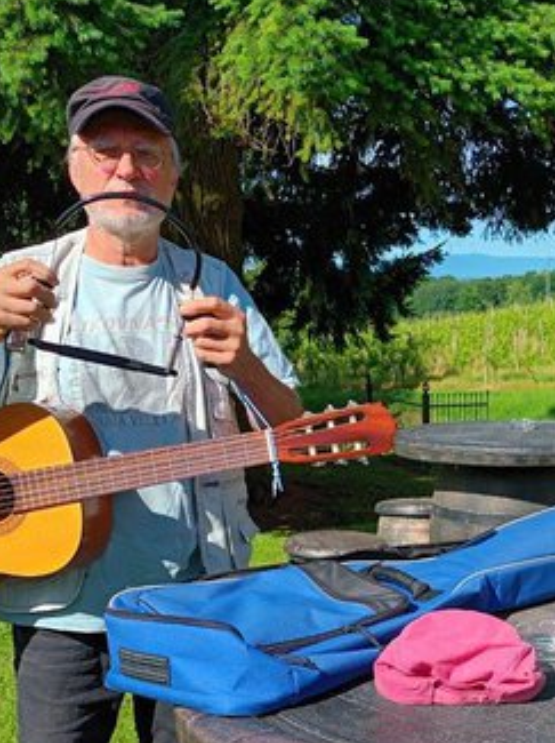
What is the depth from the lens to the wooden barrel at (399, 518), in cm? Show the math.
Opposite edges: (376, 521), (431, 521)
Actual size parallel to the image plane ≈ 29.4 cm
Size in the image = 431 − 376 = 55 px
Focal length ≈ 1050 px
Depth = focal length × actual size ÷ size in the image = 1050 × 29.4 ÷ 55 = 561.3 cm
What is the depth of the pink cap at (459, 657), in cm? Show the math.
Opposite edges: (373, 668), (544, 668)
Actual size parallel to the image plane ≈ 32.2 cm
Size in the image = 544 − 373 = 171 px
Depth = focal length × actual size ÷ size in the image = 1050 × 32.2 ÷ 171 = 197.7 cm
